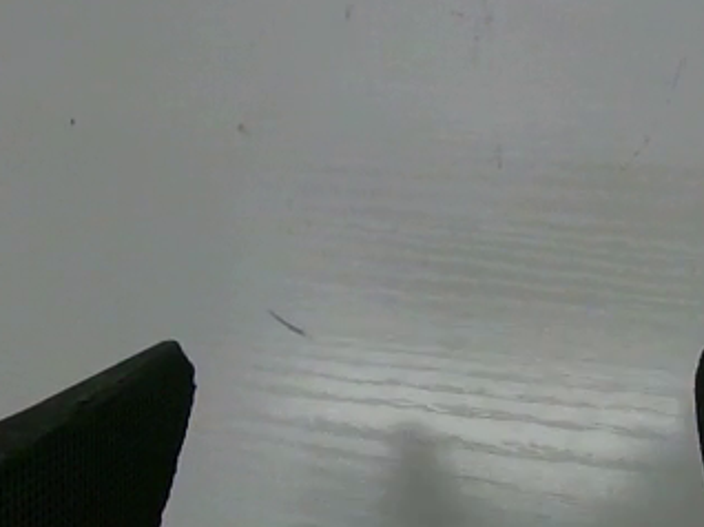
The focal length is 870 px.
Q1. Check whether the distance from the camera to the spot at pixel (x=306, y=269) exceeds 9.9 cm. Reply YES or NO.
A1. YES

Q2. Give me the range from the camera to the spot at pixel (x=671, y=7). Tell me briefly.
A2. 21.9 cm, roughly.

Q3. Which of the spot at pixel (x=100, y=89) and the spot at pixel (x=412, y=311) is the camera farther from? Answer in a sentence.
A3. I'd go with the spot at pixel (x=100, y=89).

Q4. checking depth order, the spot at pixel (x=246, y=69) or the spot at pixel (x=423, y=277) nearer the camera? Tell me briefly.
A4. Going with the spot at pixel (x=423, y=277).

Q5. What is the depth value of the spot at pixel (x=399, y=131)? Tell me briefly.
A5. Depth: 23.6 cm.

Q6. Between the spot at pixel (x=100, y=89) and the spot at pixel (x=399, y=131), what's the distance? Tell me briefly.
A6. About 9.7 cm apart.

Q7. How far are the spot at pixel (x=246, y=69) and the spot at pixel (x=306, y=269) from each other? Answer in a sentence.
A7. The distance is about 6.5 cm.

